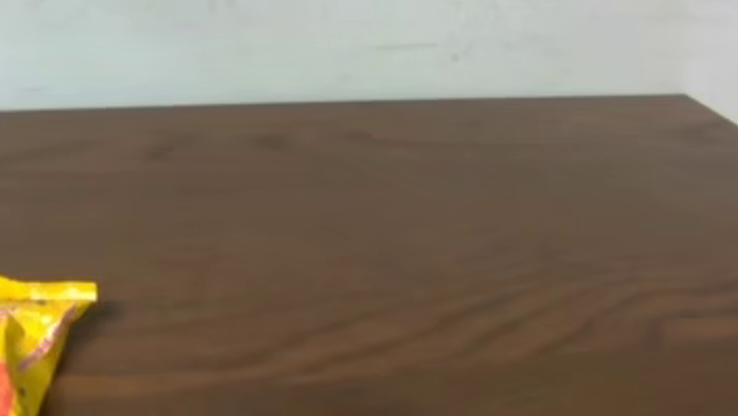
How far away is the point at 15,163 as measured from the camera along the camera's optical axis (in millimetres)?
483

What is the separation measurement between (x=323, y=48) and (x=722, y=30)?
15.67 inches

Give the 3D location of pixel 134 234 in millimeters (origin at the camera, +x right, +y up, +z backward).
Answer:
(-152, -17, -421)

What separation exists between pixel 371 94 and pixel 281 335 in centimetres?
34.0

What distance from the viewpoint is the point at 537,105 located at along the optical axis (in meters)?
0.684

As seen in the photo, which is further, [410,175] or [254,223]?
[410,175]

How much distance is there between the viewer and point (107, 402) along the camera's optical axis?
30.1 centimetres

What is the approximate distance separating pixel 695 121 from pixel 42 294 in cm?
61.5

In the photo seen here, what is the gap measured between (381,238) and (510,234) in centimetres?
9.1

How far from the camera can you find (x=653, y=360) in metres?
0.375

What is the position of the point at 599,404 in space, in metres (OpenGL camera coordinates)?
(0.113, -0.098, -0.341)

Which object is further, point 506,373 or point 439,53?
point 439,53

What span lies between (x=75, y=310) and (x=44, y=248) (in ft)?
0.330

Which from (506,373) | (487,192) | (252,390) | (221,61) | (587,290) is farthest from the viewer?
(221,61)

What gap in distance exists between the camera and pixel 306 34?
0.599 m

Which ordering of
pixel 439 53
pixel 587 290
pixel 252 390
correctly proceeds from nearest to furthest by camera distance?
pixel 252 390 → pixel 587 290 → pixel 439 53

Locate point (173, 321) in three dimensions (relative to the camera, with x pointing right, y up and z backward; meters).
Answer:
(-0.107, -0.062, -0.355)

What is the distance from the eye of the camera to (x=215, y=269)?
0.399 m

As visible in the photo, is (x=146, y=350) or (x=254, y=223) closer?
(x=146, y=350)

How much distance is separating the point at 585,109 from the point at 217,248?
42.2 centimetres

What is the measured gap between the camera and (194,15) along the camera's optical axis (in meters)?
0.564

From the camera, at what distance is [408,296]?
1.307 feet

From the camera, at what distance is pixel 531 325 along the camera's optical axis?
1.275ft
